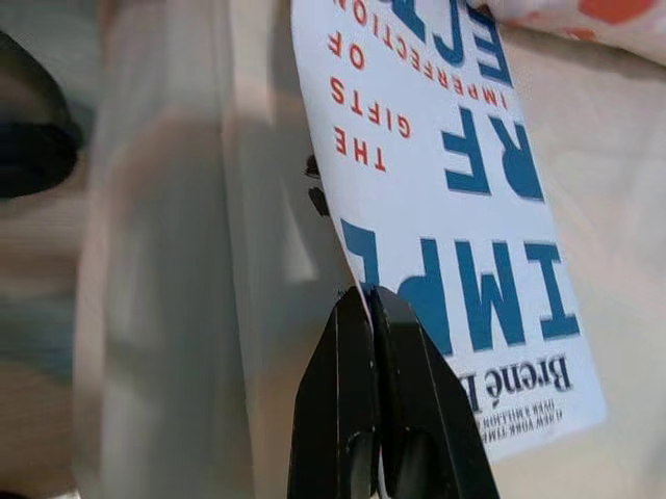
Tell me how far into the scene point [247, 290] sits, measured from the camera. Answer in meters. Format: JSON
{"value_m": 0.118}
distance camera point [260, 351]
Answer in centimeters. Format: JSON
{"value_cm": 11.4}
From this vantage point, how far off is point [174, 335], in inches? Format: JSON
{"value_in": 4.6}
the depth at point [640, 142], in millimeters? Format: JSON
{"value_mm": 238}
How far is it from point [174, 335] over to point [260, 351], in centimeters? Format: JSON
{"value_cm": 2.5}
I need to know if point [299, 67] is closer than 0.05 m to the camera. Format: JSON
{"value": false}
